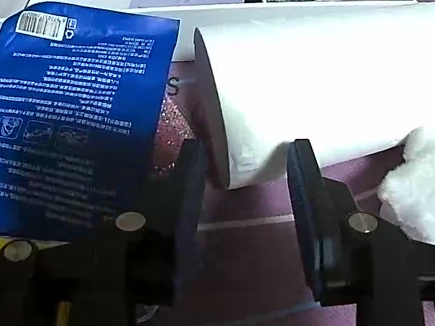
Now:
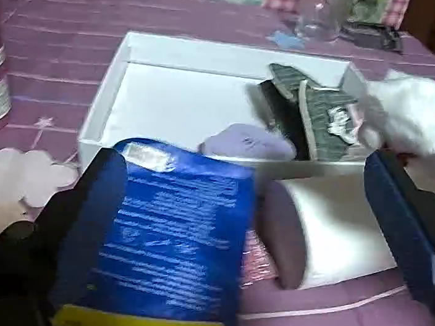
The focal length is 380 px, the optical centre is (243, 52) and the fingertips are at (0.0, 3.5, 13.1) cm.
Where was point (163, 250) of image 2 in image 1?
[45, 142]
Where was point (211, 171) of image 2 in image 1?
[121, 31]
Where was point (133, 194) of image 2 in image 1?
[20, 73]
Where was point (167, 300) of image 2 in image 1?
[44, 213]
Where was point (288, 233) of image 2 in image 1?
[210, 104]
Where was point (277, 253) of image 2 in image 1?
[209, 135]
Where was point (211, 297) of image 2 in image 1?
[99, 206]
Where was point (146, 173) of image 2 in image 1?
[42, 45]
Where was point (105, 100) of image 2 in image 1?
out of view
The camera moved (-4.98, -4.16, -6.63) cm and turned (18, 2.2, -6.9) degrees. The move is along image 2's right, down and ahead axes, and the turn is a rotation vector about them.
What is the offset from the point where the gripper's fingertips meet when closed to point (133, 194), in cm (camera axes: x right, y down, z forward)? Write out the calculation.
Same point in image 1: (20, 73)
Lens distortion: too large to triangulate
Depth ≈ 21.3 cm
Right of the camera ≈ -6.7 cm
Down from the camera ≈ 8.6 cm
From the fingertips = (right, down, depth) − fingertips = (-6.7, 8.6, 21.3) − (0.0, 3.5, 13.1) = (-6.7, 5.1, 8.2) cm
If I closed now, would that point be between the fingertips? no
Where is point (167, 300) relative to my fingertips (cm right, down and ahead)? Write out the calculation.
Same point in image 1: (44, 213)
Lens distortion: too large to triangulate
Depth ≈ 16.2 cm
Right of the camera ≈ -4.0 cm
Down from the camera ≈ 12.8 cm
From the fingertips = (right, down, depth) − fingertips = (-4.0, 12.8, 16.2) − (0.0, 3.5, 13.1) = (-4.0, 9.3, 3.1) cm
If I closed now, would that point be between the fingertips? no
